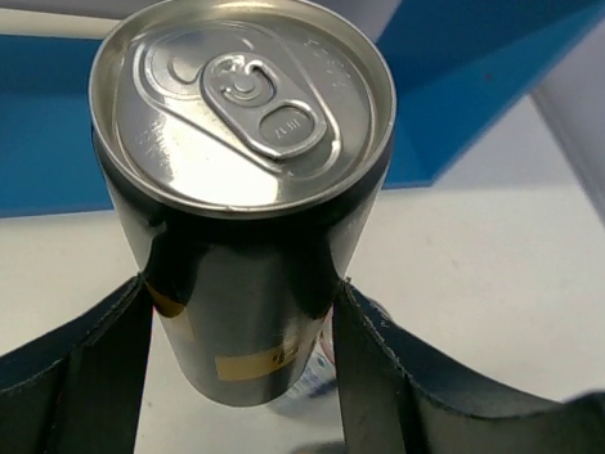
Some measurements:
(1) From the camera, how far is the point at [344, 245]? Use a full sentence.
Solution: The camera is separated from the point at [344, 245] by 10.5 centimeters.
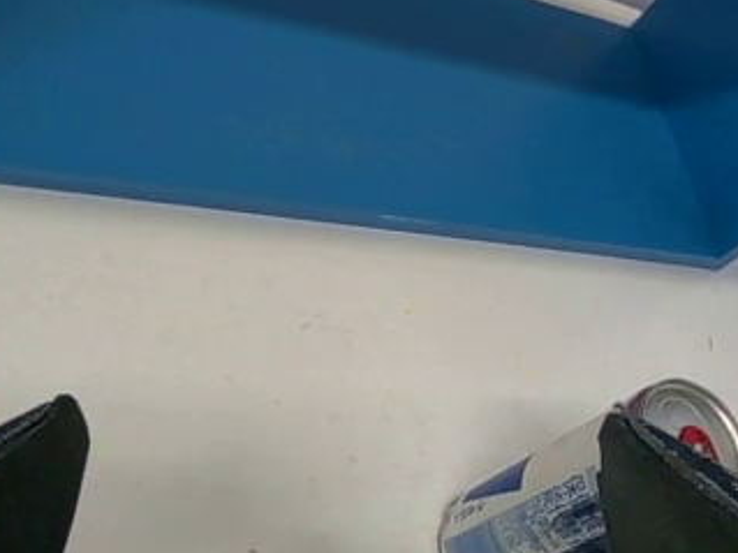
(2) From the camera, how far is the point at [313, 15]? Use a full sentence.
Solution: The camera is separated from the point at [313, 15] by 51.8 centimeters.
